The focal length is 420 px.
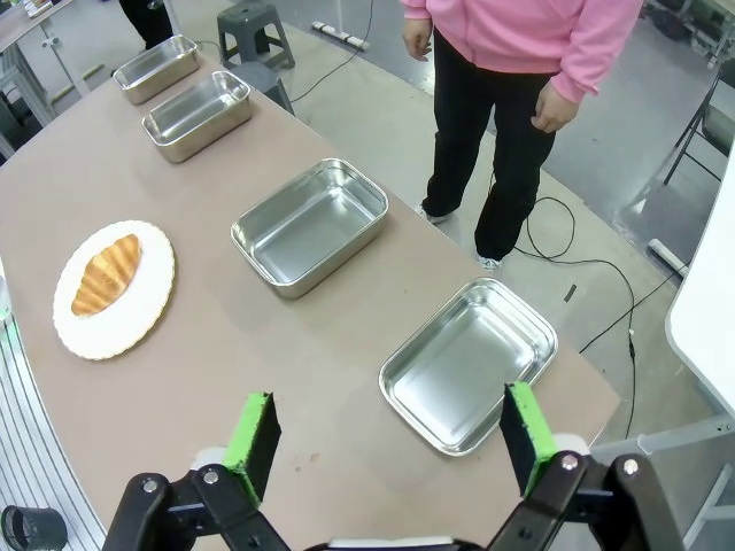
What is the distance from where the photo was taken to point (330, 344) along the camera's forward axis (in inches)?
19.31

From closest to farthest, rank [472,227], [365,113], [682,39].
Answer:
[472,227] < [365,113] < [682,39]

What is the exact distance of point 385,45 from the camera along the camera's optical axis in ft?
7.49

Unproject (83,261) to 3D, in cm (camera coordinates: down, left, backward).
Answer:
(-3.6, 44.9, -54.5)

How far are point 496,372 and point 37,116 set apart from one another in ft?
6.48

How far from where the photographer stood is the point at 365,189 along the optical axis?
1.786 feet

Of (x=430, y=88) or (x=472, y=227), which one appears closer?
(x=472, y=227)

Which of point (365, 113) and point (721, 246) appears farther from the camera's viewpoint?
point (365, 113)

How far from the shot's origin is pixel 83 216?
601 mm

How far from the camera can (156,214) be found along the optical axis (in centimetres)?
59.1

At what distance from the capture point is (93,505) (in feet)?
1.30

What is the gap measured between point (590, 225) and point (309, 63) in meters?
1.81

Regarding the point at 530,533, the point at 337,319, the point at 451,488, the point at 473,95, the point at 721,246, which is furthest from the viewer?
the point at 473,95

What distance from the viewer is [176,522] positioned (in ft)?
0.28

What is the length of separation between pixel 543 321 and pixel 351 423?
9.56 inches

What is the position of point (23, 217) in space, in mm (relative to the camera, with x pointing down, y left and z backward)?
(-133, 689, -614)

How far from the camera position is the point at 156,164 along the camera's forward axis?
2.107 feet

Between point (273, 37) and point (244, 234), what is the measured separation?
7.764 ft

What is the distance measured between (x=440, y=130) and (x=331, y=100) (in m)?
1.09

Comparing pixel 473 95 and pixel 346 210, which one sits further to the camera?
pixel 473 95

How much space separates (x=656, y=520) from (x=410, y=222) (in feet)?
1.71

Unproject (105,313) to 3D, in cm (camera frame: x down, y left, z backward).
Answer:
(4.3, 37.5, -50.8)

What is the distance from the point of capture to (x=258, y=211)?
0.53 metres
